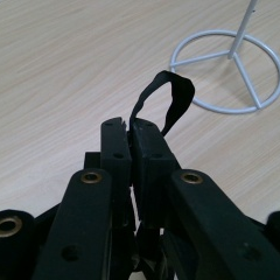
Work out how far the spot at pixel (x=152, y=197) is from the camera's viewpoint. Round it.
It's roughly 9 cm from the lens.
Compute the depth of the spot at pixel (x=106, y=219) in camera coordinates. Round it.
Looks like 6 cm.
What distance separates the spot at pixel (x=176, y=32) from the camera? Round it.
Depth: 37 cm.
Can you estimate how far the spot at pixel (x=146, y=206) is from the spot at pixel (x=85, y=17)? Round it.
Just about 37 cm.
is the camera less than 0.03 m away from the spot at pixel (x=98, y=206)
nope
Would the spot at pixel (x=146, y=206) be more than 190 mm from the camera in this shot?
nope
